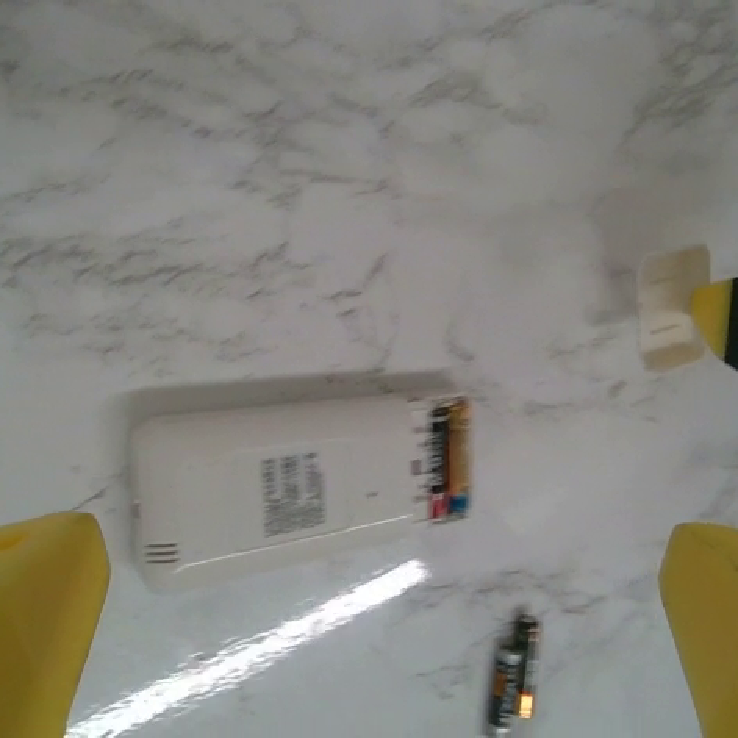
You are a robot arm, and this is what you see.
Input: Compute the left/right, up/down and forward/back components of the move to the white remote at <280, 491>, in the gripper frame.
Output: Left: 34 millimeters; down: 61 millimeters; forward: 82 millimeters
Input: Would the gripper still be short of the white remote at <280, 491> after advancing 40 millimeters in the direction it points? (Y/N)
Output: Y
